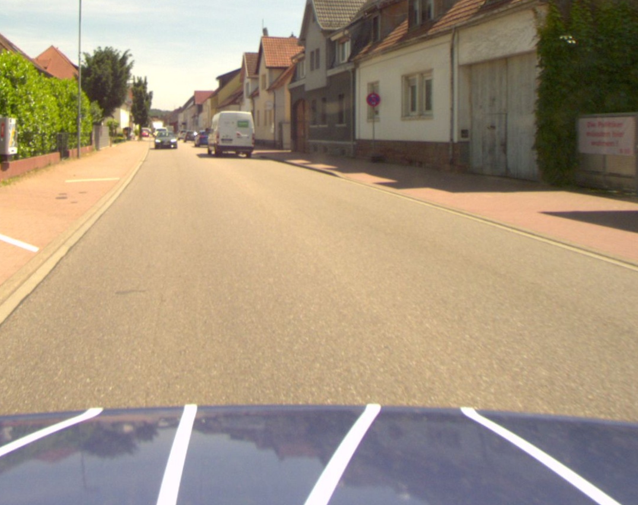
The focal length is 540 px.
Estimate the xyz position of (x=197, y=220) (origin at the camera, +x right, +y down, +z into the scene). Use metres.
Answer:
(-2.26, -0.56, 9.81)

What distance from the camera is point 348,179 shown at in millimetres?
17618

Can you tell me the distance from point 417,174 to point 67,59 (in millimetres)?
61503

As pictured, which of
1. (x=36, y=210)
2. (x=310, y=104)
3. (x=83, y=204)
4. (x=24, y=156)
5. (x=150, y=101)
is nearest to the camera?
(x=36, y=210)

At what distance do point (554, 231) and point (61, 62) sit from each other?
6955 cm

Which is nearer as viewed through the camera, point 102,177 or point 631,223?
point 631,223

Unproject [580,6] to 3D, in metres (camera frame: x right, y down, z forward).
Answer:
(6.03, -5.87, 13.67)

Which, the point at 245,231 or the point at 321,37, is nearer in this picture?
the point at 245,231

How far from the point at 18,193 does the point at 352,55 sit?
718 inches

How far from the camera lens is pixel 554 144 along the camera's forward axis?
14.1 metres

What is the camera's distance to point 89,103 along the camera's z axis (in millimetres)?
27016

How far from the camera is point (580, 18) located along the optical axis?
45.0 ft

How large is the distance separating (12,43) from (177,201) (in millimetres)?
37848

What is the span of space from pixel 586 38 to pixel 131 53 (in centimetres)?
2907

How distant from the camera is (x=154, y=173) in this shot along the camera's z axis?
19.1 meters

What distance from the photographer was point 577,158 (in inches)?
561

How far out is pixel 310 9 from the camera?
97.7 feet

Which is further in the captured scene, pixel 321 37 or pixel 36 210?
pixel 321 37

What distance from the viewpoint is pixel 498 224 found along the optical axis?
33.8 feet

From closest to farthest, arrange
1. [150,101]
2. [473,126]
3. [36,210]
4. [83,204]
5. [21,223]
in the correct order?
[21,223] → [36,210] → [83,204] → [473,126] → [150,101]

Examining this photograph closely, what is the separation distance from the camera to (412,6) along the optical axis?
20342mm

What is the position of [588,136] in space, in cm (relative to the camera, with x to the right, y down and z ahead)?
(593, -278, 1387)

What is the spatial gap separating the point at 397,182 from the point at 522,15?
5.43m
